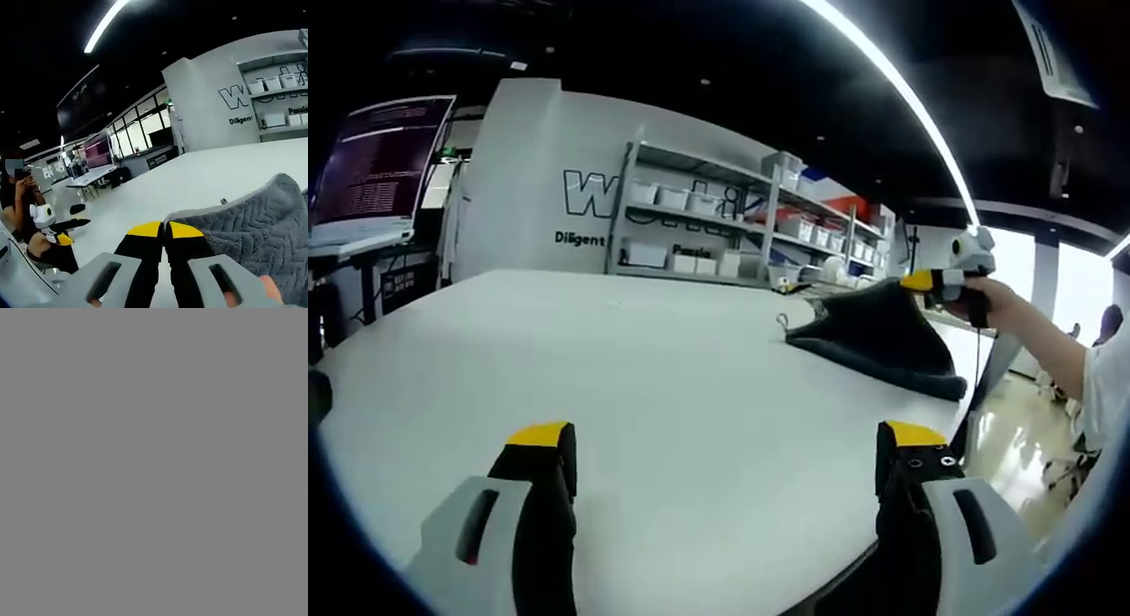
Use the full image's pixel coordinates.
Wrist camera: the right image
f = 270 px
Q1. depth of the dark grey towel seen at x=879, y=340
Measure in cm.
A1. It's roughly 36.5 centimetres from the lens.

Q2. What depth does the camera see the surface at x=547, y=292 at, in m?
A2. Looks like 0.584 metres.

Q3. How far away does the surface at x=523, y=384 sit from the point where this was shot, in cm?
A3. Roughly 19.0 centimetres from the viewpoint.

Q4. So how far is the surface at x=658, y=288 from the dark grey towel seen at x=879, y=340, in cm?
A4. That's roughly 75.6 centimetres.

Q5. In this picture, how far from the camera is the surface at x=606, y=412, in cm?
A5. Estimated at 19.0 centimetres.

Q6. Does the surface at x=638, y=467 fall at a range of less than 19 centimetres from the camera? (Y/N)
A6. Y

